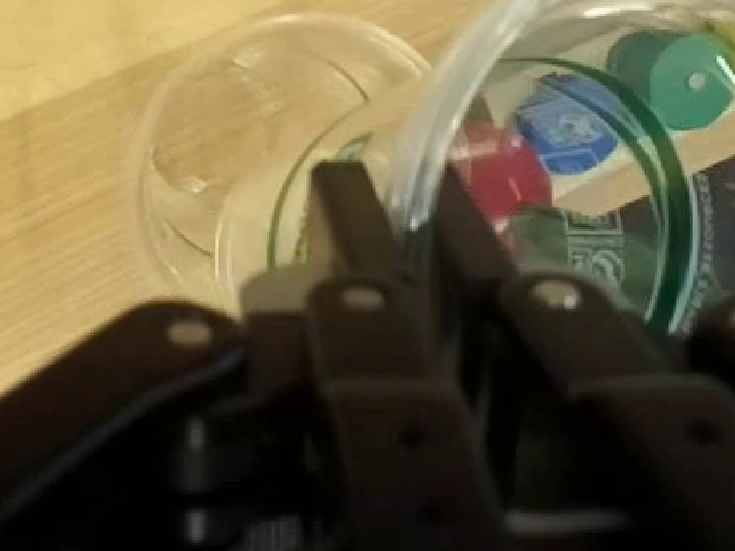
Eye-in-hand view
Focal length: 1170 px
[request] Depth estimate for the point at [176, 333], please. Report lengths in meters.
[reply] Somewhere near 0.12m.
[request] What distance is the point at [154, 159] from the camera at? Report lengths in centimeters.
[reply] I'd estimate 40cm.
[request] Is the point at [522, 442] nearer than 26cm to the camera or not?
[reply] yes
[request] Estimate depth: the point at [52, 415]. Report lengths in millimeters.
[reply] That's 101mm.
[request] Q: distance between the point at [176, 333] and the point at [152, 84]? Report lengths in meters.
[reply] Just about 0.29m.
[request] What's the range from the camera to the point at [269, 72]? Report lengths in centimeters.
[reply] 40cm from the camera.
